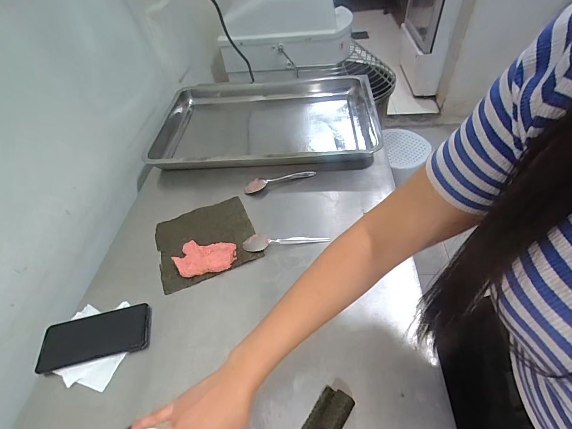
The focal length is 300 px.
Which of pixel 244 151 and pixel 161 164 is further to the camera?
pixel 244 151

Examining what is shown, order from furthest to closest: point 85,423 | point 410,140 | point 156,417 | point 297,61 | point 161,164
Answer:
1. point 410,140
2. point 297,61
3. point 161,164
4. point 85,423
5. point 156,417

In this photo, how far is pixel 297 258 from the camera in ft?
1.89

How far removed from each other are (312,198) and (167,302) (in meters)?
0.35

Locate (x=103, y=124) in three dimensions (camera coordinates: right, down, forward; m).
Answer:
(-0.412, -0.203, 0.684)

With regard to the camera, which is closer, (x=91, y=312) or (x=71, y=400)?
(x=71, y=400)

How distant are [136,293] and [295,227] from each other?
32.0cm

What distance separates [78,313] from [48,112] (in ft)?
1.28

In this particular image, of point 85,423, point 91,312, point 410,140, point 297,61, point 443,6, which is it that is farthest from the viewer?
point 443,6

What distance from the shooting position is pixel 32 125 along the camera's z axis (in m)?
0.58

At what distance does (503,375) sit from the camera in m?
0.33

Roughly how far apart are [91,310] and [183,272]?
0.540 ft

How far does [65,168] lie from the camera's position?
0.64 meters

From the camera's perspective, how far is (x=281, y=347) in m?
0.33

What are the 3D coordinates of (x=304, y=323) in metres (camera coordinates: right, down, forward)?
(0.020, 0.119, 0.330)

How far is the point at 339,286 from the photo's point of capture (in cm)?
32.9

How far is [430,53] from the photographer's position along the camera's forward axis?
185.5 centimetres

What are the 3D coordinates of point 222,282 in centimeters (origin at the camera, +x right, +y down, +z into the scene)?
(-11.4, 12.2, 54.5)

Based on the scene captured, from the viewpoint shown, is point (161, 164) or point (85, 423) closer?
point (85, 423)

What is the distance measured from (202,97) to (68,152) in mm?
452

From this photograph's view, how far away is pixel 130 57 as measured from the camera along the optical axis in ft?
2.90

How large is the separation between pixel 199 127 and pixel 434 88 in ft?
5.50

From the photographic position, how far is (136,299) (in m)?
0.54
